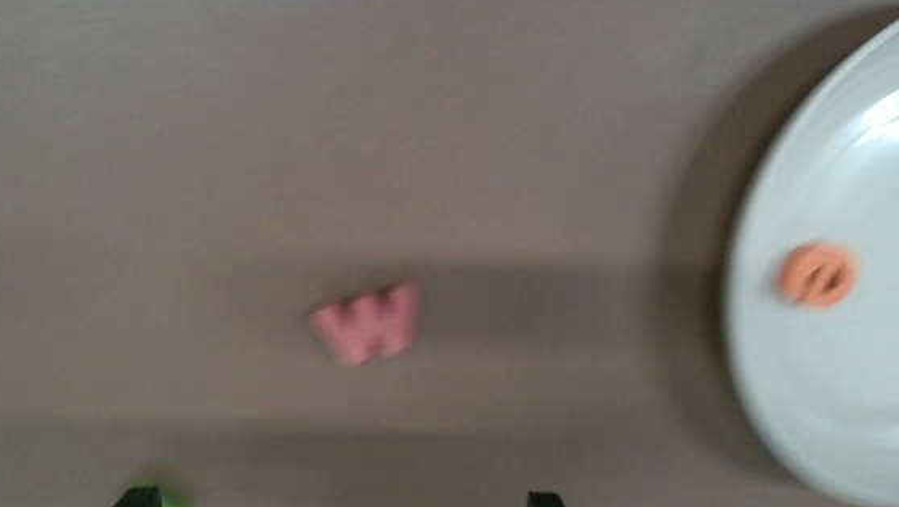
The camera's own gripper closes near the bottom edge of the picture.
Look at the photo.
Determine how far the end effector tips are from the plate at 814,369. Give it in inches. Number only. 7.9
